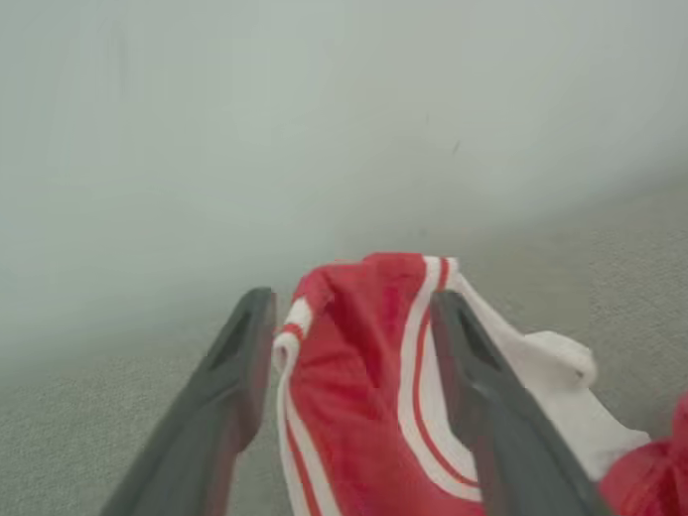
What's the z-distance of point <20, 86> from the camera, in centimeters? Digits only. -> 32.0
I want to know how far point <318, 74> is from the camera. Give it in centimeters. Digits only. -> 39.0
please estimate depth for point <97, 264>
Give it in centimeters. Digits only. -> 40.1
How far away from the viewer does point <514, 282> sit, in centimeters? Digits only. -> 32.8
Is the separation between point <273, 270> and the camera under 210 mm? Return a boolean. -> False
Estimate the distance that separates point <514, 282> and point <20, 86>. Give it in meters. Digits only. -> 0.362
